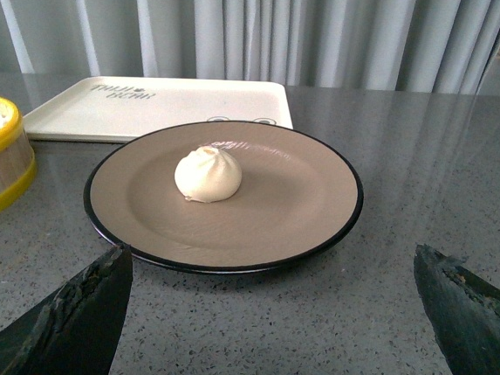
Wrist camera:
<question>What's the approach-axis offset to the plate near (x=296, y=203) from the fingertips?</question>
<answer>17.3cm along the approach axis.</answer>
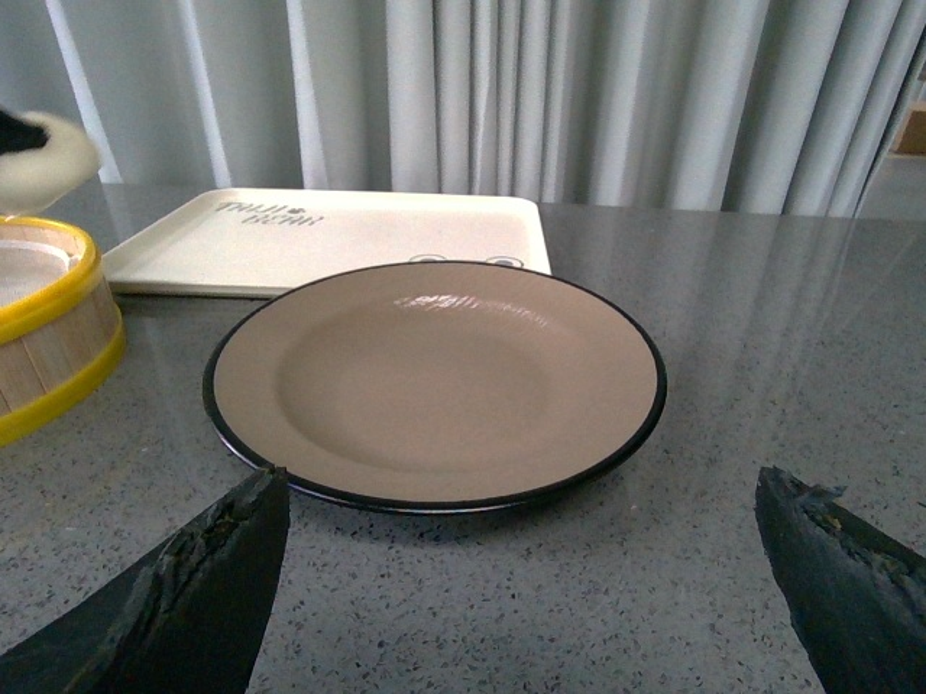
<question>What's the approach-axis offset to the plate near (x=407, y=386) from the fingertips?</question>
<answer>19.6cm along the approach axis.</answer>
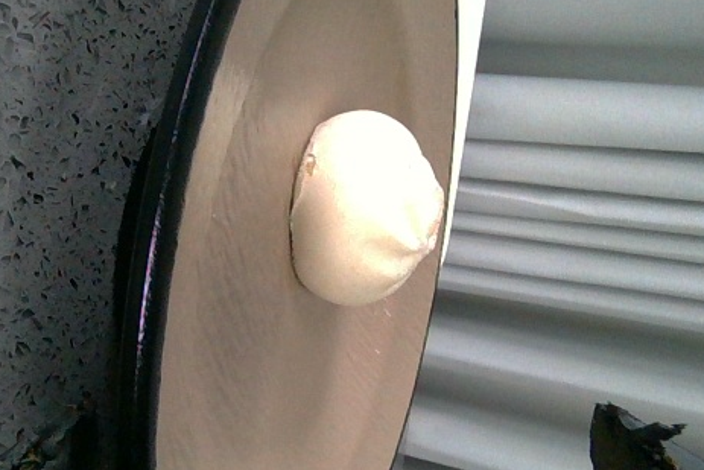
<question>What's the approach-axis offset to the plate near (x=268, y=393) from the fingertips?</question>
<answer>7.3cm along the approach axis.</answer>
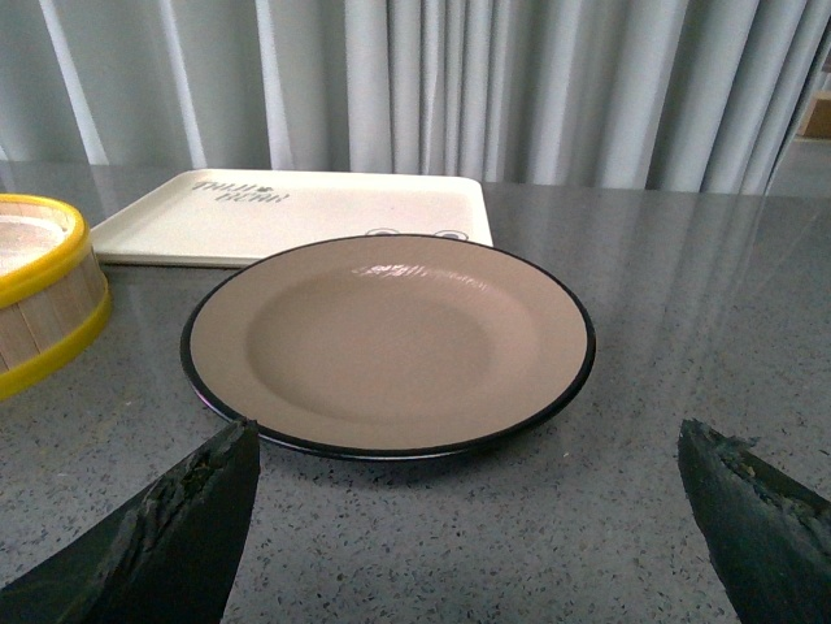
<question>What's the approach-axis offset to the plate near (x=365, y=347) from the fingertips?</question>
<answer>19.5cm along the approach axis.</answer>
